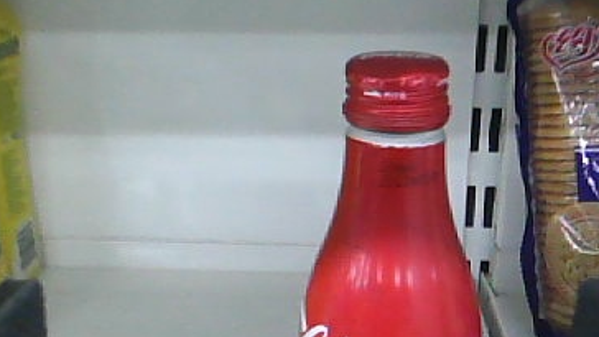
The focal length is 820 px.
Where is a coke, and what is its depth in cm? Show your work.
Location: (389, 318)
Opposite edges: (305, 302), (477, 308)
Size in the image = √((477 − 305)² + (308 − 302)²) = 172 px
Physical size ≈ 5.1 cm
Distance = focal length × physical size / size in the image = 820 × 5.1 / 172 = 24.3 cm
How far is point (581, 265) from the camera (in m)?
0.41
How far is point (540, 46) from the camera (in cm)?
42.3
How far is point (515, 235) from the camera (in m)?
0.50
